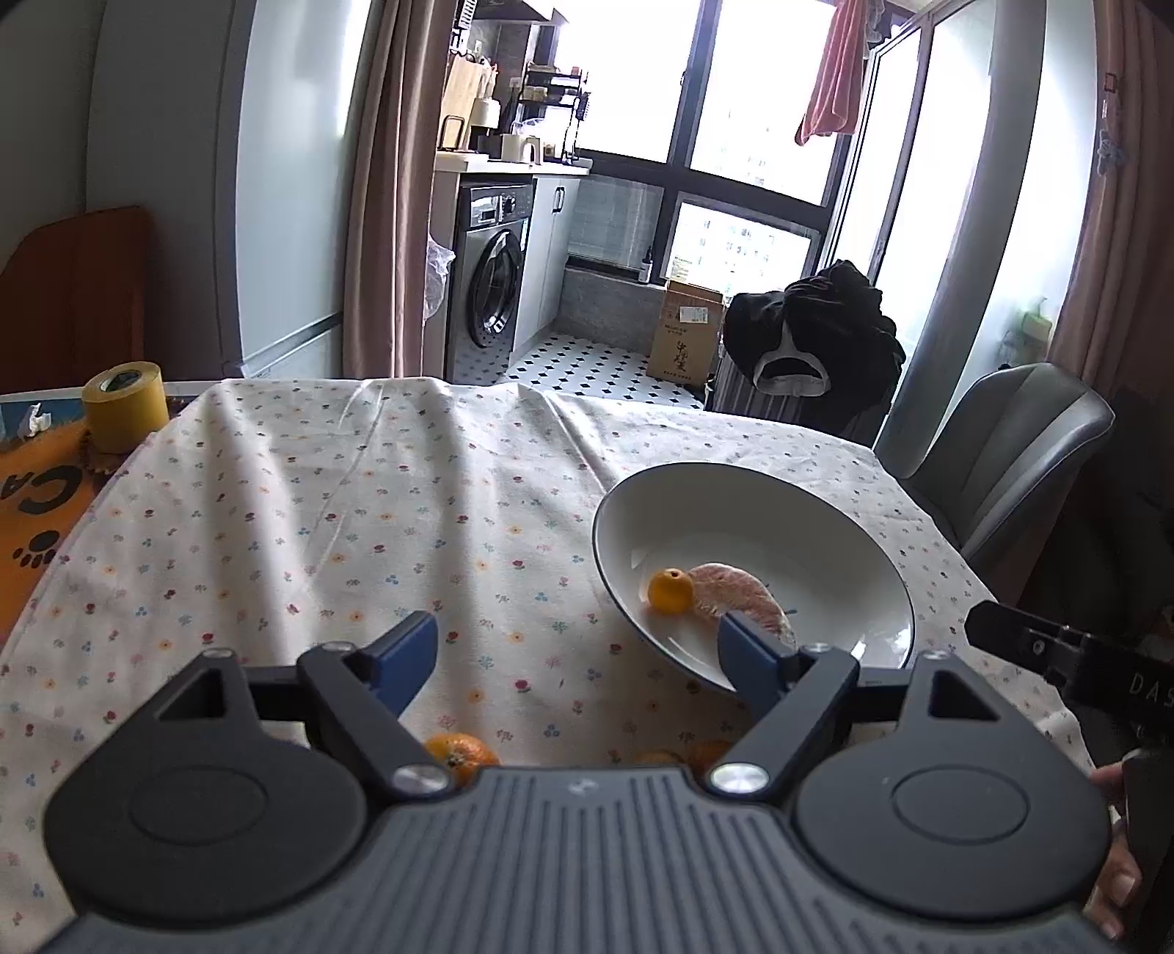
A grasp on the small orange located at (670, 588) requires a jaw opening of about 2.4 cm.
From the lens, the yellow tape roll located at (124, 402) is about 30.5 cm away.
